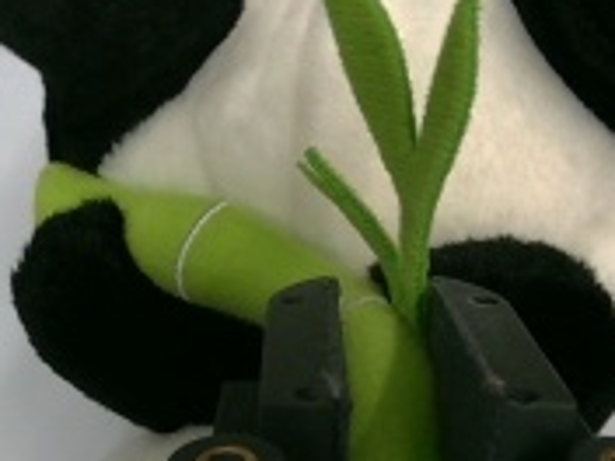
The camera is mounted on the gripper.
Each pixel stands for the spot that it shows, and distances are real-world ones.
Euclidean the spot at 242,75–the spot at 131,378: 2.1 inches
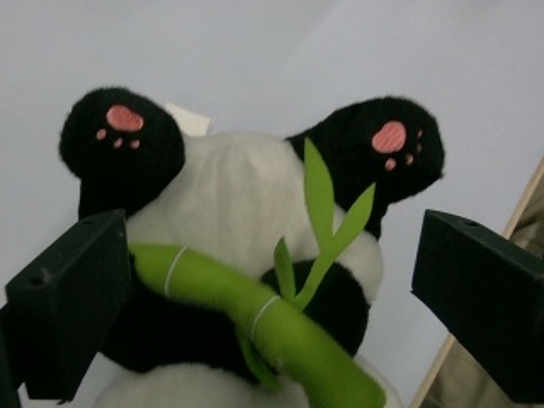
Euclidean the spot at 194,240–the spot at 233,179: 1.2 inches
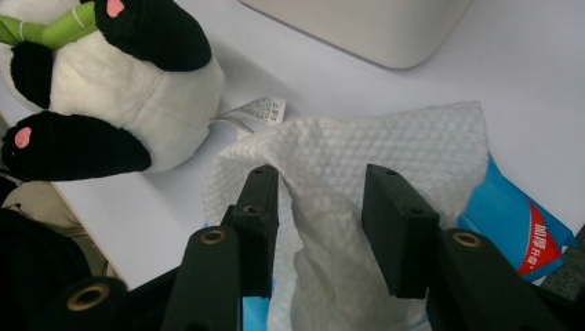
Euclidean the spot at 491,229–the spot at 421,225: 4.2 inches
